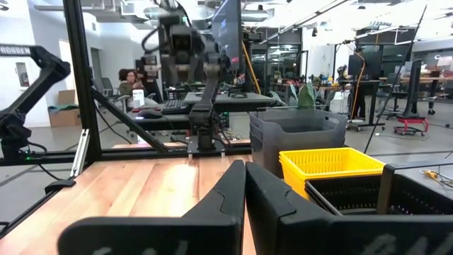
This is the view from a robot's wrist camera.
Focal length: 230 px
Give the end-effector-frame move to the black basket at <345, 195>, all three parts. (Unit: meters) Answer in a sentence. Head 0.173 m to the right, 0.164 m down and 0.198 m forward.
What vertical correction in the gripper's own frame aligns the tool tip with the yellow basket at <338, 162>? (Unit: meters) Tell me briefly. It's 0.183 m down in the gripper's frame.
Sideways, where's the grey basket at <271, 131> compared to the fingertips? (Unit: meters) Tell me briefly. Estimate: 0.097 m to the right.
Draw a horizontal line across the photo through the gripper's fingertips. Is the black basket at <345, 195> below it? Yes.
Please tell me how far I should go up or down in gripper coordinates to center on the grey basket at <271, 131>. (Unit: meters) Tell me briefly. Move 0.142 m down.
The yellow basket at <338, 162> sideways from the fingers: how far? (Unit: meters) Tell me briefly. About 0.229 m to the right.
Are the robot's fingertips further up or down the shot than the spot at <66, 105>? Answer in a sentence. In the shot, the robot's fingertips appear further down.
